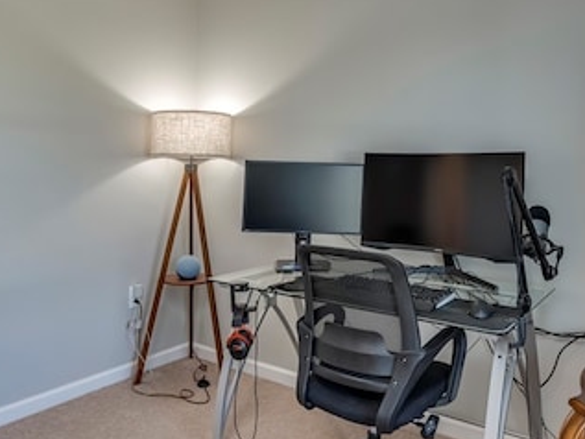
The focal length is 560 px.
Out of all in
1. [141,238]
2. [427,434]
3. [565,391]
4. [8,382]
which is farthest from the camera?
[141,238]

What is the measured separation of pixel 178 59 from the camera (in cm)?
345

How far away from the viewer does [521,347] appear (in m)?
2.00

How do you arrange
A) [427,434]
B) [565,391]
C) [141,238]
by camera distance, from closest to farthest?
[427,434] < [565,391] < [141,238]

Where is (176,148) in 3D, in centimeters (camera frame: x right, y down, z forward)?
(-65, -41, 314)

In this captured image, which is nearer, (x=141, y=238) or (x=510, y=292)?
(x=510, y=292)

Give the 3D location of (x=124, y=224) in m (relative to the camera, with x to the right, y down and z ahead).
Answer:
(-0.96, 0.02, 3.26)

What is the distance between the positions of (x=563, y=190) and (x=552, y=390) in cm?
83

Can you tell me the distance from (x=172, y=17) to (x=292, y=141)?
3.68 feet

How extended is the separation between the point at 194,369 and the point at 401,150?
183 centimetres

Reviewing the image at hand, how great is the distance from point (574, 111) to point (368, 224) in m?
1.00

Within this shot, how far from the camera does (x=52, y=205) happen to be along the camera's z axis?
291 centimetres

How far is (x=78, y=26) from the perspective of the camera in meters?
2.93

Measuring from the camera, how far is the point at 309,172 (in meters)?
2.73

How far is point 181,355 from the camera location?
12.0ft

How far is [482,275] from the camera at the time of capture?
2.49 m

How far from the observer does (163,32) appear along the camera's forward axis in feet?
11.0

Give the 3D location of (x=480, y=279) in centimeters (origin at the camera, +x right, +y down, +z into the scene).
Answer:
(81, 25, 240)

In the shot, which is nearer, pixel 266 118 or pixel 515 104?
pixel 515 104

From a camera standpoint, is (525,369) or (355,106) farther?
(355,106)

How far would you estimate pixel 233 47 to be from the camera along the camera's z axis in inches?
133

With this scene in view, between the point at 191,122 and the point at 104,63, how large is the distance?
57 centimetres

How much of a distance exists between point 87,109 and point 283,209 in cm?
122
